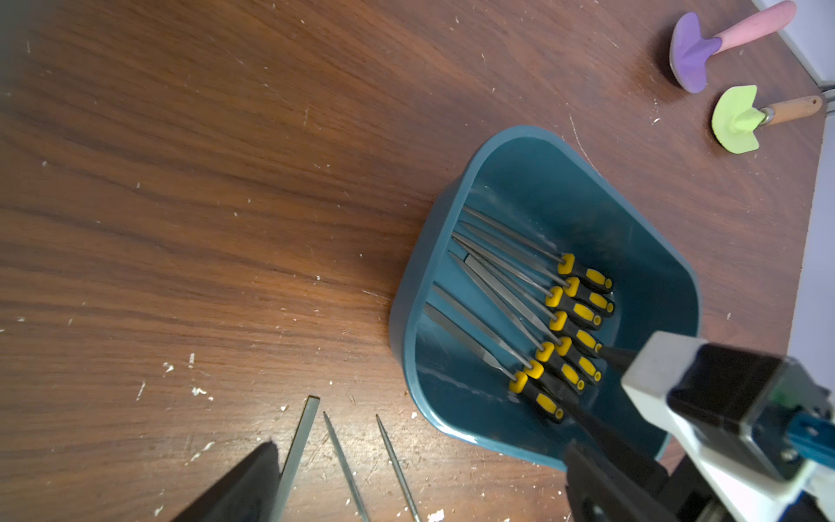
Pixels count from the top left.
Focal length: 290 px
you're the gripper. is the storage box located at (542, 180) less than 4 in from your fingertips? Answer yes or no.
no
